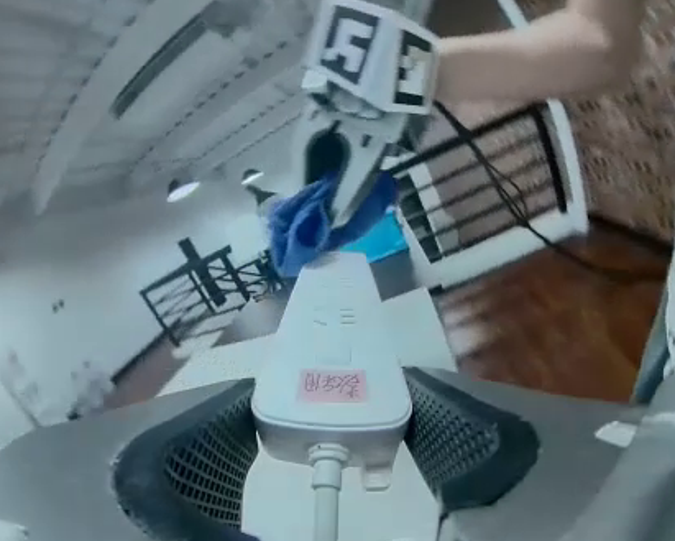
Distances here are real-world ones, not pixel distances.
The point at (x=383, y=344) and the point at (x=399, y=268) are 0.643m apart.
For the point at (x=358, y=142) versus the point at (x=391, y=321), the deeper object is the point at (x=391, y=321).
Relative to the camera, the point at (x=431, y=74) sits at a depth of 0.154m.
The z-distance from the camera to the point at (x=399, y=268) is 0.739m.
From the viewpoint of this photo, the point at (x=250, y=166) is 4.793m away.
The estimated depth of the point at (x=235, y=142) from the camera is 4.443m.
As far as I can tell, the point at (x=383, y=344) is 0.119m from the camera.
